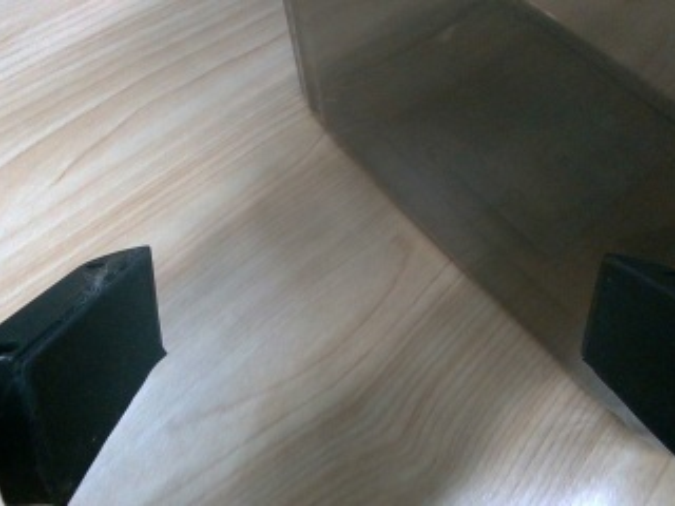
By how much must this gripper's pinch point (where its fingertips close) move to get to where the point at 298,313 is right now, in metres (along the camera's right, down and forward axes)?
(-0.021, 0.013, 0.040)

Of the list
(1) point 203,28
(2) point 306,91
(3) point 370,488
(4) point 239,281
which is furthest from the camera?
(1) point 203,28

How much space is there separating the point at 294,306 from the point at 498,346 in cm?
6.9

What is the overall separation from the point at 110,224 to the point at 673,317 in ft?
0.55

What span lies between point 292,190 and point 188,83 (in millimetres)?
72

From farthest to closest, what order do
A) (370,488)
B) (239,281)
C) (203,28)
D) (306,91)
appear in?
(203,28)
(306,91)
(239,281)
(370,488)

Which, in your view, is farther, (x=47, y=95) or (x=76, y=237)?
(x=47, y=95)

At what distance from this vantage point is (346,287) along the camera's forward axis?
0.16 meters

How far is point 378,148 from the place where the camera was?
0.16m

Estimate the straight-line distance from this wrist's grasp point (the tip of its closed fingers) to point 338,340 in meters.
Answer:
0.04

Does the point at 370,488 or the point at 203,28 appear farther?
the point at 203,28

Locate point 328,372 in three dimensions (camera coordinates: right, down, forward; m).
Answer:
(-0.003, 0.038, 0.146)

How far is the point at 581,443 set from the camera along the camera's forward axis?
0.14 meters

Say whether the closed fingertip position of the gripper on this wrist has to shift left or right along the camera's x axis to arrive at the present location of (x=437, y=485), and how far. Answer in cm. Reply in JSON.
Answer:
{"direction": "right", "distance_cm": 2.1}

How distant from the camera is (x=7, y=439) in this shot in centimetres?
6.0

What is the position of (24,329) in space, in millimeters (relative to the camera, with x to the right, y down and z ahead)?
(-44, 11, 63)

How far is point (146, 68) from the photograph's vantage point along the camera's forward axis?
198 mm

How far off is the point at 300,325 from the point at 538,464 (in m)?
0.08

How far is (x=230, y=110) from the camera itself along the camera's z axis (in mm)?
190

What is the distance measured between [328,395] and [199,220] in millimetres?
78

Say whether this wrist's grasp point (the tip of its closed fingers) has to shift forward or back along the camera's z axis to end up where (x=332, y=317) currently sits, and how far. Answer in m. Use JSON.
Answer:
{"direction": "forward", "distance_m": 0.040}

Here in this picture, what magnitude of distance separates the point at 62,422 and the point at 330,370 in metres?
0.09

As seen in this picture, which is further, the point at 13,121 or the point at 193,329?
the point at 13,121

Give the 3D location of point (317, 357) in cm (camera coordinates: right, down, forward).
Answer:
(-0.7, 3.4, 14.8)

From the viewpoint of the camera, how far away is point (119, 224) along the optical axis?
166 mm

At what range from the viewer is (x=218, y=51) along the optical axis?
20.4 centimetres

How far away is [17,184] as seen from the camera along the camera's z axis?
17.2 cm
